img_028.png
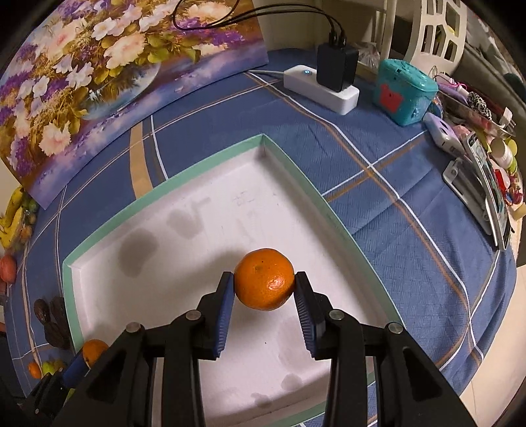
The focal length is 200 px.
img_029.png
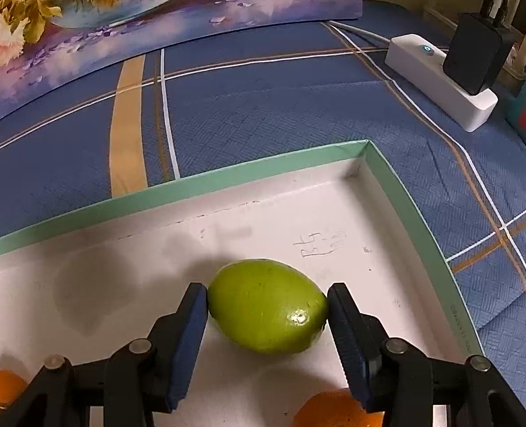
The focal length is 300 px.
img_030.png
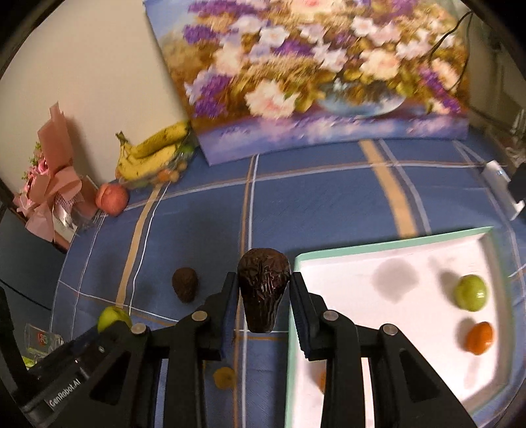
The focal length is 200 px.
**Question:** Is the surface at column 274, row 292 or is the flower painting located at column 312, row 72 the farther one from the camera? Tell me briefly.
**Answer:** Probably the flower painting located at column 312, row 72.

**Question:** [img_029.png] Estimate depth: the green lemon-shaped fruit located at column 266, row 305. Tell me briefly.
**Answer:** Its depth is about 10.2 centimeters.

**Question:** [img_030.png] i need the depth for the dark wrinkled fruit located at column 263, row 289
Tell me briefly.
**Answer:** It's about 10.9 centimeters away.

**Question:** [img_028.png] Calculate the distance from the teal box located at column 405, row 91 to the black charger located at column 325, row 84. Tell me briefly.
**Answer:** Roughly 11.4 centimeters in a straight line.

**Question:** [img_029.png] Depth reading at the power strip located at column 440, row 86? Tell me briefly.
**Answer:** That's 21.0 centimeters.

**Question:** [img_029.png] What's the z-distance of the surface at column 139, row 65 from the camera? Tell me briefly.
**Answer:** About 26.0 centimeters.

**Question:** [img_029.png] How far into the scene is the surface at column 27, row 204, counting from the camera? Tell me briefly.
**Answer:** That's 17.3 centimeters.

